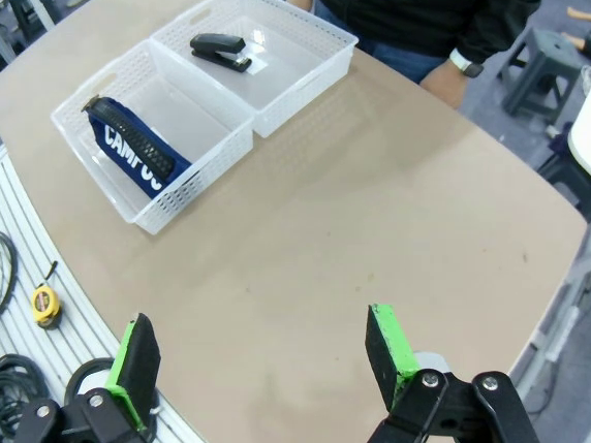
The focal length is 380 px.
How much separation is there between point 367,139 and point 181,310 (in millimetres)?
379

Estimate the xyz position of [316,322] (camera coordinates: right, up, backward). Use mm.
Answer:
(27, -127, -463)

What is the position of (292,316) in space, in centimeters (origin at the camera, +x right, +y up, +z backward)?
(-0.3, -12.1, -47.0)

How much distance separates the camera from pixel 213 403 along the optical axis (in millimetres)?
439

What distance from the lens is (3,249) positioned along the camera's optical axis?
1.893 feet

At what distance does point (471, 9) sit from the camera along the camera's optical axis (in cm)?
49.2

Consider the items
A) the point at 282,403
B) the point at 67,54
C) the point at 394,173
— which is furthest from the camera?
the point at 67,54

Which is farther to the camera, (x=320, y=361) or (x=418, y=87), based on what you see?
(x=418, y=87)

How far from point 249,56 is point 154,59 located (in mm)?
170

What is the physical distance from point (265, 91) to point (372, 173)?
22.7 centimetres

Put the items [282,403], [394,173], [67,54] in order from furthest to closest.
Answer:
[67,54] → [394,173] → [282,403]

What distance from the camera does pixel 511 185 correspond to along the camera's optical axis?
0.482m

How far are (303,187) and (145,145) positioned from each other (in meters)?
0.237

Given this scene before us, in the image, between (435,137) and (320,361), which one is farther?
(435,137)

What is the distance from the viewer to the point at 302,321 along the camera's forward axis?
1.526 feet

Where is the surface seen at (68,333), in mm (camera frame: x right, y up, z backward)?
(-374, -181, -524)

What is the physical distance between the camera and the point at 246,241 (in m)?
0.537

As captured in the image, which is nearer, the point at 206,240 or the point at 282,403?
the point at 282,403

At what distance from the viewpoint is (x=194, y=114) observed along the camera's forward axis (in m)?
0.583

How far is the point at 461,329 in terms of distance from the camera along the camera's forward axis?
0.417 meters

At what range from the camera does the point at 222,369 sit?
464 millimetres

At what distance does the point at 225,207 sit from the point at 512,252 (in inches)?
16.40

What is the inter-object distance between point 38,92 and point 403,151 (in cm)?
72.9
